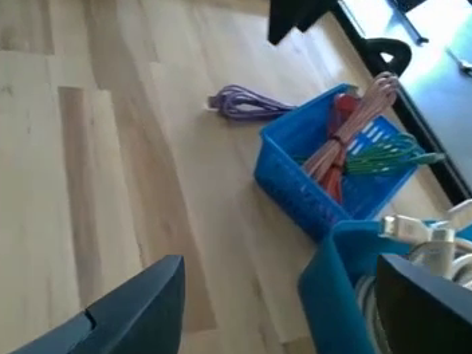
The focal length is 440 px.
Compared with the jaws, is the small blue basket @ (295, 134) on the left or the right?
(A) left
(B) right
(B)
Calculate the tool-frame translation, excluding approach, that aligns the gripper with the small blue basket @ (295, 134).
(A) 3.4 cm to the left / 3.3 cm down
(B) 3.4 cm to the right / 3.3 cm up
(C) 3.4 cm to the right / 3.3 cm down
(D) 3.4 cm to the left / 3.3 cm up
(C)
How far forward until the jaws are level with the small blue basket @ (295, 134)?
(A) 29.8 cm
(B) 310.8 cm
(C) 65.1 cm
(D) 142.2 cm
(A)
